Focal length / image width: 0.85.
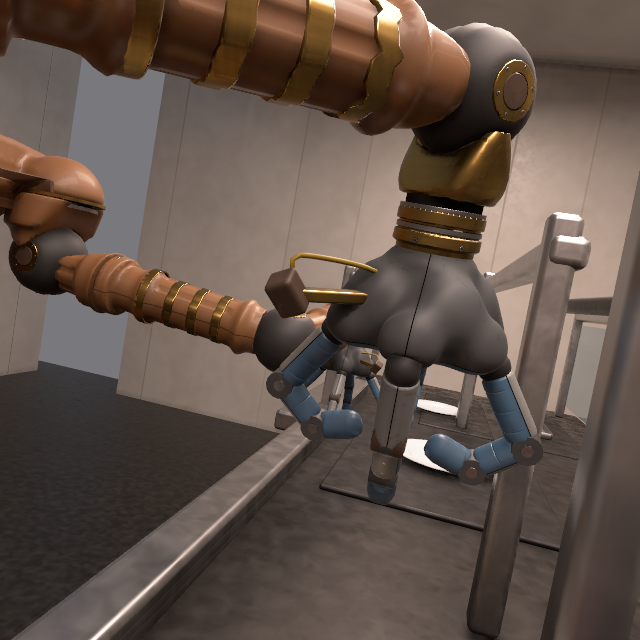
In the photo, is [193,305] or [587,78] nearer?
[193,305]

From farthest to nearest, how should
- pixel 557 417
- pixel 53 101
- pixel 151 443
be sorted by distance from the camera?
pixel 53 101, pixel 151 443, pixel 557 417

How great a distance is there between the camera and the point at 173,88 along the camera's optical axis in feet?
17.039

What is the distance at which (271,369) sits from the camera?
2.881 feet

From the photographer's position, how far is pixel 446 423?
2.272 meters

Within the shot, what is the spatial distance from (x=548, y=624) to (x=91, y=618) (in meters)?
0.501

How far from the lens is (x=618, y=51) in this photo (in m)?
4.076

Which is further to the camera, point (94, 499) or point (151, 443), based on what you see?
point (151, 443)

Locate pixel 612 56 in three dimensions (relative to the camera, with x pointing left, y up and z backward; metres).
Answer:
(-2.223, 2.003, -4.164)

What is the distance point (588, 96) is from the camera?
14.379 ft

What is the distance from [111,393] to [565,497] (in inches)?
184.83

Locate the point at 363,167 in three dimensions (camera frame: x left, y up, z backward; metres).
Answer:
(-0.381, 1.337, -4.804)

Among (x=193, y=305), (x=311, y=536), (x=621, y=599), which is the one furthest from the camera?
(x=311, y=536)

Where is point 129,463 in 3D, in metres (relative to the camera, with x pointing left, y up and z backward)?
(1.286, -0.969, -3.699)

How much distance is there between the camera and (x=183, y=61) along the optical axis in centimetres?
25.1

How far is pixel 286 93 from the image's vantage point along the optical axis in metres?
0.279

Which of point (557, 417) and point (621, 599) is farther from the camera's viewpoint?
point (557, 417)

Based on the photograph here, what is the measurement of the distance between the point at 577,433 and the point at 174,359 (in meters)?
3.716

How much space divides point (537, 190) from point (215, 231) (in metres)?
2.844

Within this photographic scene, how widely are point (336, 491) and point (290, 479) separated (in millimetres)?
122

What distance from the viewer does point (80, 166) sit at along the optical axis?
36.94 inches

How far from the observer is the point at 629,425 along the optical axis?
0.380 m

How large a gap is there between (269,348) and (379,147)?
4.253 meters
